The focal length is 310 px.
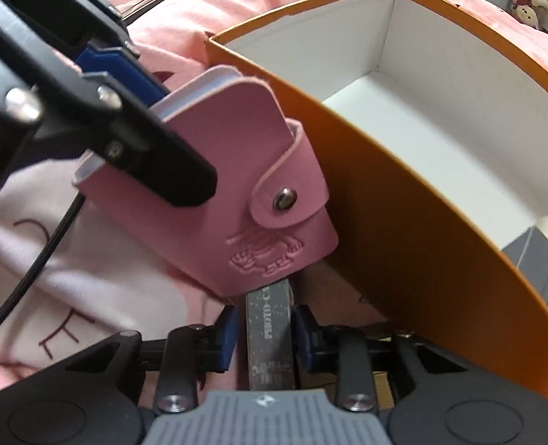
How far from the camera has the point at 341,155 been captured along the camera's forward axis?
0.126m

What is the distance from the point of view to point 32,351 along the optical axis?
3.60 inches

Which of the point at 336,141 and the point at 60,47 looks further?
the point at 336,141

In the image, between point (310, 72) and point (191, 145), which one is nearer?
point (191, 145)

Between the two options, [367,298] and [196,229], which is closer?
[196,229]

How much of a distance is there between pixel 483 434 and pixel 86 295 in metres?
0.131

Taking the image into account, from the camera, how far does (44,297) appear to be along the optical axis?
98 mm

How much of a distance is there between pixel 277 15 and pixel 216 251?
0.487 ft

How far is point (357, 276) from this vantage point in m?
0.190

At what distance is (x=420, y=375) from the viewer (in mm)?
61

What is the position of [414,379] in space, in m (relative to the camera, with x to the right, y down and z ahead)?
(0.032, 0.035, 0.060)

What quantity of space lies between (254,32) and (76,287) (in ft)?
0.538

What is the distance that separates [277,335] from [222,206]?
0.055m

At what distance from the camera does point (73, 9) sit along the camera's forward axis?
0.072 metres

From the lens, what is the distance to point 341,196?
0.479 feet

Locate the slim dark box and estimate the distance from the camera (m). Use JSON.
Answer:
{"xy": [271, 334], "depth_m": 0.119}

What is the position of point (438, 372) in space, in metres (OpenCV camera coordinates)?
(0.045, 0.040, 0.069)

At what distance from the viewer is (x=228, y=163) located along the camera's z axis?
0.098m
